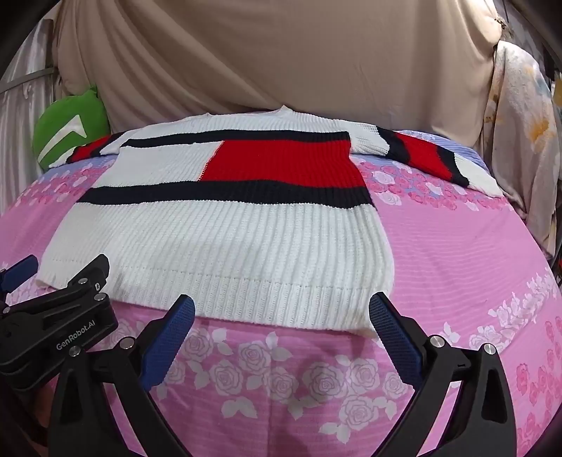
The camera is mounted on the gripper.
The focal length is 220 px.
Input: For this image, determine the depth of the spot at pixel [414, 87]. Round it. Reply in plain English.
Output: The depth is 36 centimeters.
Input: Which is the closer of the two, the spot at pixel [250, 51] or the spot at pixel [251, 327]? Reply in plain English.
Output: The spot at pixel [251, 327], I think.
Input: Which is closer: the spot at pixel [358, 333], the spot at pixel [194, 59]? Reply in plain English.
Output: The spot at pixel [358, 333] sits closer.
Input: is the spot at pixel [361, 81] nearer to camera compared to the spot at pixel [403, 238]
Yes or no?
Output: No.
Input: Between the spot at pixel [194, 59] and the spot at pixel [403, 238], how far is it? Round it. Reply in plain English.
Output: approx 59 centimeters
